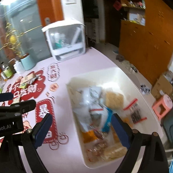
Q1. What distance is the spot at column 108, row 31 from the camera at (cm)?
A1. The spot at column 108, row 31 sits about 250.1 cm away.

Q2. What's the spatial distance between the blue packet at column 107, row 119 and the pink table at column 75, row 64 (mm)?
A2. They're about 429 mm apart.

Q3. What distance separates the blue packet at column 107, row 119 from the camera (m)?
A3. Depth: 0.222 m.

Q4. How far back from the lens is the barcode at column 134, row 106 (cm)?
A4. 26.8 cm from the camera.

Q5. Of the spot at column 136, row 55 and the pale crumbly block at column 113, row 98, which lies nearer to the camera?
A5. The pale crumbly block at column 113, row 98 sits closer.

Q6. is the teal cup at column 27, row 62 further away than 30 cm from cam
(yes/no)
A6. Yes

